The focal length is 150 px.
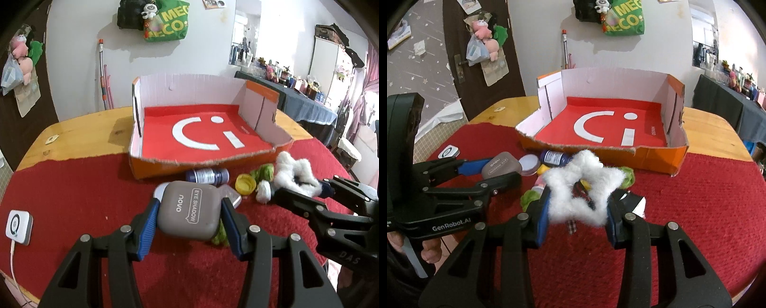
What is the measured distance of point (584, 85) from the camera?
357mm

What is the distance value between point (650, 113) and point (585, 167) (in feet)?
0.94

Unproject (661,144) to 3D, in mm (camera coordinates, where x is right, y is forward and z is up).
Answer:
(152, 226, 12)

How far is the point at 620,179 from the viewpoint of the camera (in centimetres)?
10.3

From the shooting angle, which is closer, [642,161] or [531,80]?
[642,161]

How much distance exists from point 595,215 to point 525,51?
1.70 m

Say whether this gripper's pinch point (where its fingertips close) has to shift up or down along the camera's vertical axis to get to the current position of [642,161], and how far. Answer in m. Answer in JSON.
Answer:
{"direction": "up", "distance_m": 0.023}

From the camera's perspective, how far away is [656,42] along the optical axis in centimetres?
80.1

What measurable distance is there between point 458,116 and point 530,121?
97.3cm

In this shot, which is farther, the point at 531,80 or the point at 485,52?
the point at 531,80

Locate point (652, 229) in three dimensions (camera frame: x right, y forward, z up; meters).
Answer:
(0.044, 0.066, -0.044)

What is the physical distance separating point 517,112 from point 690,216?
0.52m

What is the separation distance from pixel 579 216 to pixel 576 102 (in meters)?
0.35

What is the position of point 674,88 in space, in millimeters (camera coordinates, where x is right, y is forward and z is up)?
(184, 207, 117)

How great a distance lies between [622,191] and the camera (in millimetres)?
155

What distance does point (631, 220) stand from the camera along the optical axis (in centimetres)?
7.0

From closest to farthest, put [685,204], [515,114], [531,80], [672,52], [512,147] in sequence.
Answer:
1. [685,204]
2. [512,147]
3. [515,114]
4. [672,52]
5. [531,80]

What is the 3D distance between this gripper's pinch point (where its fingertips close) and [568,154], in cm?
9.0

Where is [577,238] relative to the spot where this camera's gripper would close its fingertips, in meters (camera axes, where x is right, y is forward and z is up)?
(0.001, 0.009, -0.058)

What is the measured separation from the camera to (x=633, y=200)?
0.14 m

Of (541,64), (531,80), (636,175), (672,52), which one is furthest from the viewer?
(531,80)

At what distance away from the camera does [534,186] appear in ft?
0.59

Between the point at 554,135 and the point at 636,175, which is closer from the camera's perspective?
the point at 636,175

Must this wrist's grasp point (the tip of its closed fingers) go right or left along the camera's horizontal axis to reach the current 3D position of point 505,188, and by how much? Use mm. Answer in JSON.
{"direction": "left", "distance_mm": 71}

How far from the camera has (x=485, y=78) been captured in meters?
1.01

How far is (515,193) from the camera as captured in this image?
7.71 inches

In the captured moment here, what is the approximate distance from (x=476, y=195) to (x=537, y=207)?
2.34 inches
